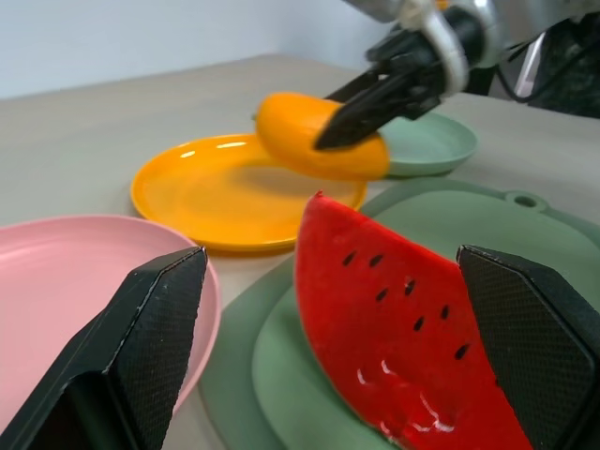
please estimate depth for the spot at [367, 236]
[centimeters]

16.1

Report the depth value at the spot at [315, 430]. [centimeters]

15.3

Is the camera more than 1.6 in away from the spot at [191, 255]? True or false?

True.

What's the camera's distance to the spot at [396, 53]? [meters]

0.259

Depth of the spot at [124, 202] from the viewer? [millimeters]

322

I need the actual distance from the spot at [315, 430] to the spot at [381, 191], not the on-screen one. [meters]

0.226

